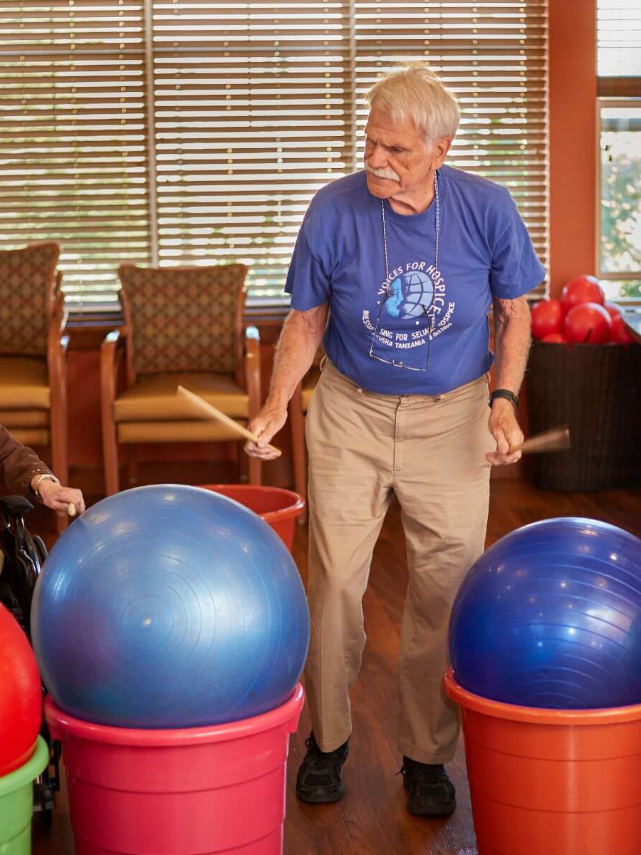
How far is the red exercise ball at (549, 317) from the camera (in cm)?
625.0
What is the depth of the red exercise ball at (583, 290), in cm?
634.8
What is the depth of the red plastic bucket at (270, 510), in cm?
397.9
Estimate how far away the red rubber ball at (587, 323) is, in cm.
615.6
